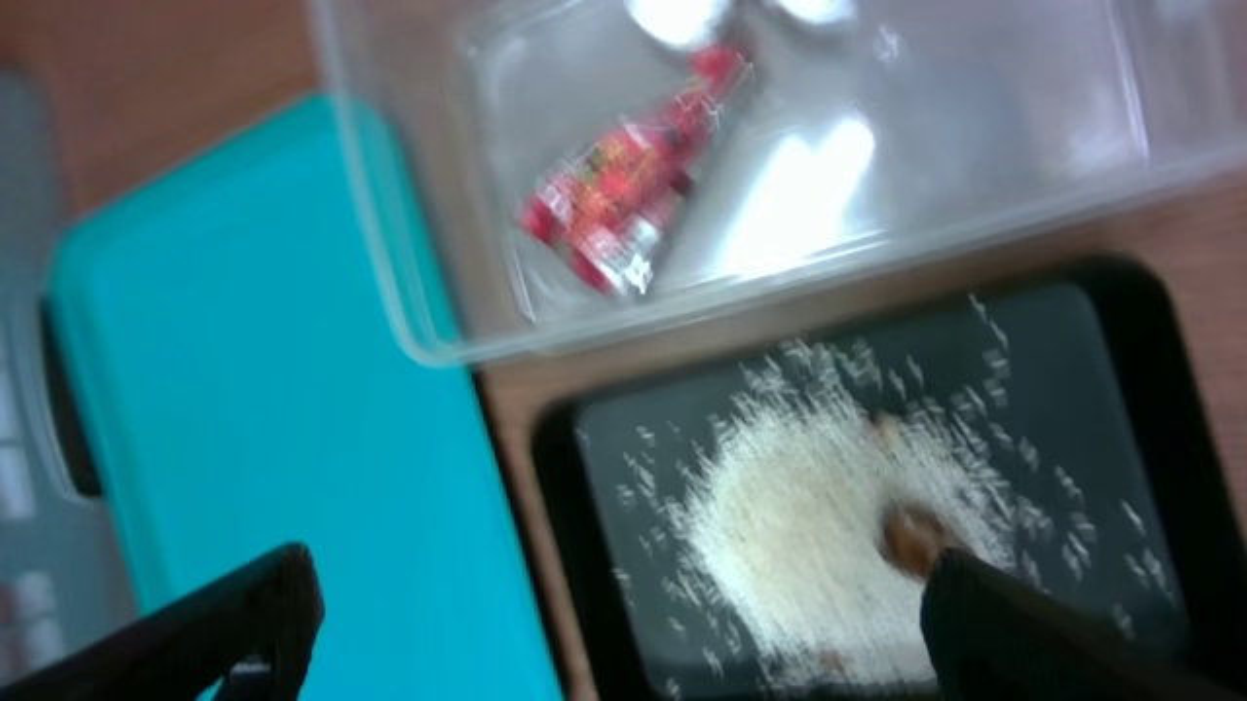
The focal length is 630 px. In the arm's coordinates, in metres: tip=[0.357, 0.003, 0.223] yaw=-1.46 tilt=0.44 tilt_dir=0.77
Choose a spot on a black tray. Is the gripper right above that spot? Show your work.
Black tray: at (1105, 409)
Where the gripper would land: (747, 379)
Gap right in the image ≈ 0.152 m
Gap up in the image ≈ -0.005 m
Image right, in the arm's axes = (cos(yaw), sin(yaw)) = (cos(-1.46), sin(-1.46)) = (0.111, -0.994)
Image up, in the arm's axes = (-sin(yaw), cos(yaw)) = (0.994, 0.111)
Move = gap right × image right + gap up × image up = 0.152 × (0.111, -0.994) + (-0.005) × (0.994, 0.111) = (0.012, -0.152) m
New position = tip + move = (0.357, 0.003) + (0.012, -0.152) = (0.369, -0.149) m
Distance to move = √(0.012² + (-0.152)²) = 0.152 m
Lined up (within 0.02 m)? 0.152 ≥ 0.02, so no
